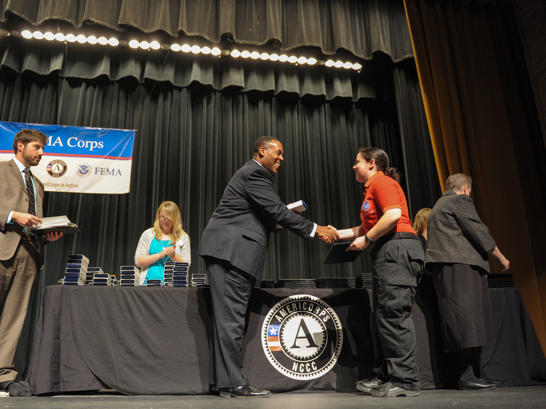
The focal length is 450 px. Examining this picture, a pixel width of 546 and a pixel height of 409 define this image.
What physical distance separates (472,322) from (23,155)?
3174 millimetres

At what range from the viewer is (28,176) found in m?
3.14

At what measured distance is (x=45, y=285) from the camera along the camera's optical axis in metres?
5.64

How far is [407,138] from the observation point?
6.50 metres

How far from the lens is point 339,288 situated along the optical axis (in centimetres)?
312

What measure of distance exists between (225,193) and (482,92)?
475cm

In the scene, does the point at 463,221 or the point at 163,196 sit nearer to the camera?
the point at 463,221

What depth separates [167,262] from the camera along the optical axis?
399cm

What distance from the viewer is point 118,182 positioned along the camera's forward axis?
574 centimetres

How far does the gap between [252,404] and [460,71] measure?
18.4ft

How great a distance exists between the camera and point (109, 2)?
5660 mm

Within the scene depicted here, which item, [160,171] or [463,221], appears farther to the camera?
[160,171]

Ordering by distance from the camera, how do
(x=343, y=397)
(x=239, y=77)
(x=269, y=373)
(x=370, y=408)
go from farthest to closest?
(x=239, y=77), (x=269, y=373), (x=343, y=397), (x=370, y=408)

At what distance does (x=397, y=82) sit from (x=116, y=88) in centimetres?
414

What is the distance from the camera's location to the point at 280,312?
117 inches

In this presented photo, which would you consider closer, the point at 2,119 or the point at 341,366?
the point at 341,366

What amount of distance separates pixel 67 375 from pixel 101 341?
0.26m

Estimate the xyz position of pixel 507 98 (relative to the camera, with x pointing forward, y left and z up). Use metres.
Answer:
(6.35, -3.21, 1.46)

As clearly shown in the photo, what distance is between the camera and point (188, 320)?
289cm

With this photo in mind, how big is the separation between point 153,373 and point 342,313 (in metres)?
1.28

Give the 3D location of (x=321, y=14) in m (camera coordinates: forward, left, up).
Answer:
(6.36, -0.67, 2.64)

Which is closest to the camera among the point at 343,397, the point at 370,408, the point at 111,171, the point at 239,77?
the point at 370,408

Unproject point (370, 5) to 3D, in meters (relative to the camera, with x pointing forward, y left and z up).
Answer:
(6.47, -1.37, 2.81)
